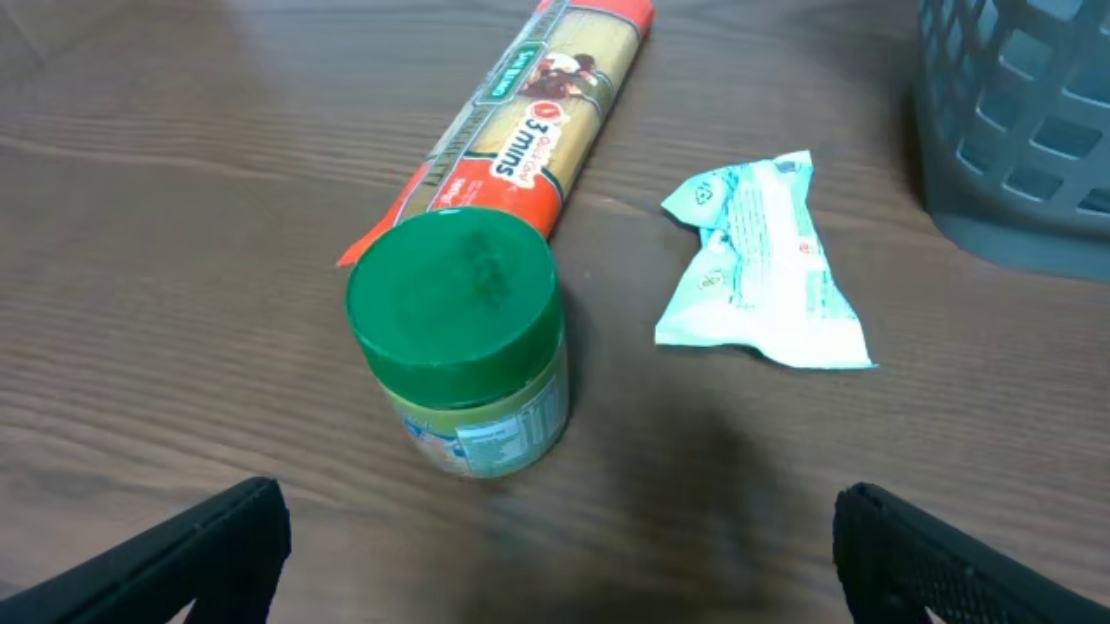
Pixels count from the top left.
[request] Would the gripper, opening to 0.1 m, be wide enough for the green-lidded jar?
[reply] yes
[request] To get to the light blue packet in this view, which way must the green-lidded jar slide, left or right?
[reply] right
